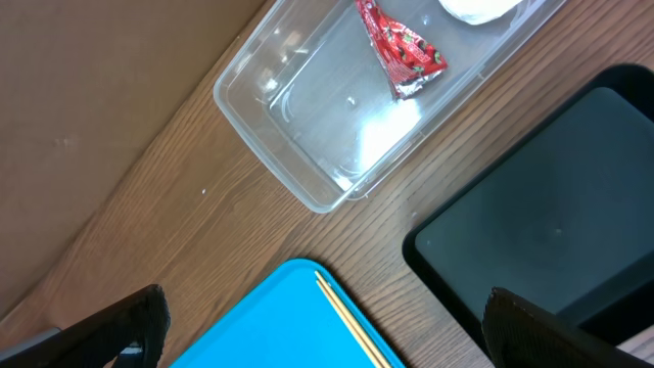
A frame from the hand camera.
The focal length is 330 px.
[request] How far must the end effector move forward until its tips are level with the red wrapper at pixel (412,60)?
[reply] Approx. 31.8 centimeters.
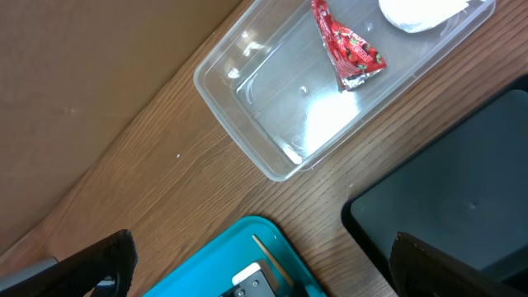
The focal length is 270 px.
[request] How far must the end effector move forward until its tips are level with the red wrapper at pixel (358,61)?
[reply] Approx. 30.4 centimeters.
